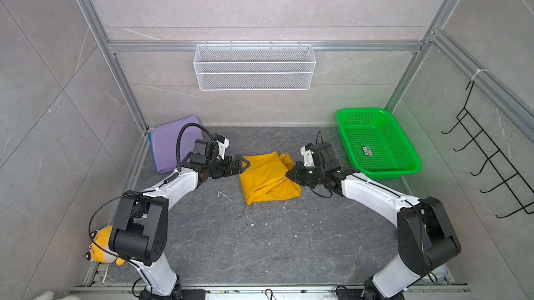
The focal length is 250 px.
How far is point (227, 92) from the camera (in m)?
1.118
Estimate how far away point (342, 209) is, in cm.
95.4
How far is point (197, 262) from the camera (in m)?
0.829
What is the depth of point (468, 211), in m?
0.774
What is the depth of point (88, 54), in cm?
86.2
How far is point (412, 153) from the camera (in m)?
1.019
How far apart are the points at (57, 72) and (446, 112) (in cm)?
125.9
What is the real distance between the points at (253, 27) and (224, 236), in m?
0.758
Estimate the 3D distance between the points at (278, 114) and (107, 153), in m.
0.761
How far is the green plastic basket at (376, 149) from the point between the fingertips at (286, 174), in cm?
51.2
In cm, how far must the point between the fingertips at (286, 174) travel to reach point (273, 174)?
10.7
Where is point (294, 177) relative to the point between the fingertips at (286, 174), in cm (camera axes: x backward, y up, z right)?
11.1, 0.2, 0.9
